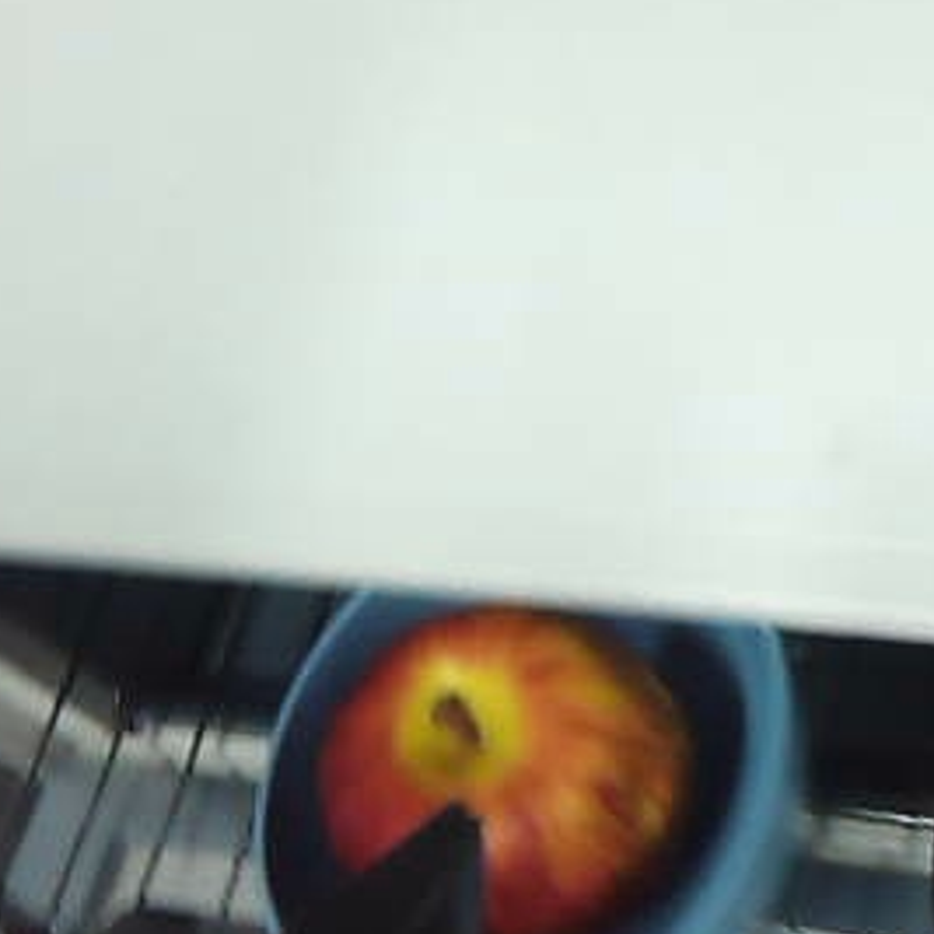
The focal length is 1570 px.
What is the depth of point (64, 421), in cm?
28.1
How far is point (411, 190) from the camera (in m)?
0.29
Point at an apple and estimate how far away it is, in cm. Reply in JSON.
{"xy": [519, 715], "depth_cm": 26.1}
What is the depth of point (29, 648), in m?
0.39
